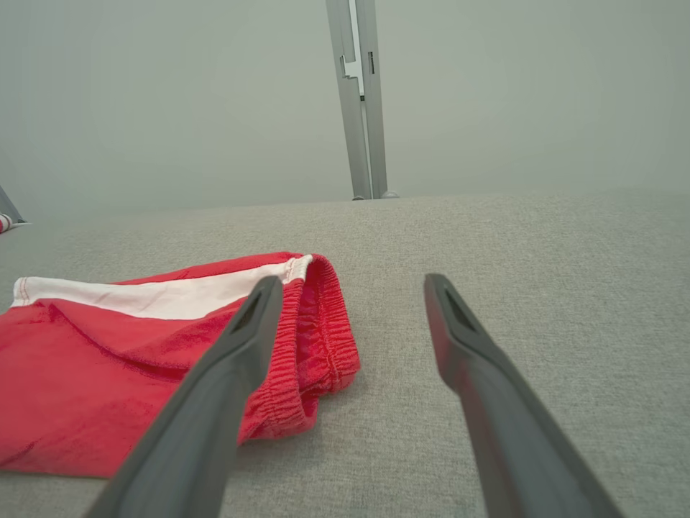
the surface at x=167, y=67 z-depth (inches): 26.4
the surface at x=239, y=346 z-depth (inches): 3.2
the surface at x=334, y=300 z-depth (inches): 8.7
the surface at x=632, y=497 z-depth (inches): 6.1
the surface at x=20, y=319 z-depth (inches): 11.1
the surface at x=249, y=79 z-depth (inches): 25.9
